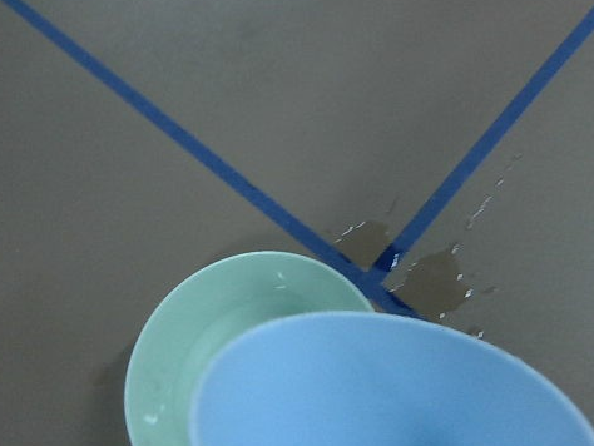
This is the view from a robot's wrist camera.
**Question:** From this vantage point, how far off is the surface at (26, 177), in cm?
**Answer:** 34.8 centimeters or so.

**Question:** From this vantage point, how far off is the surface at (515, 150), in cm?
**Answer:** 31.9 centimeters or so.

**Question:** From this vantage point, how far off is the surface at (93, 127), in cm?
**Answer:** 35.7 centimeters or so.

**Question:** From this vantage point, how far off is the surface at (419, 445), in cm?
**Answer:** 15.5 centimeters or so.

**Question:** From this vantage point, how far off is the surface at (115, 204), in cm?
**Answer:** 33.4 centimeters or so.

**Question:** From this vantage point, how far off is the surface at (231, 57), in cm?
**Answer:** 36.5 centimeters or so.

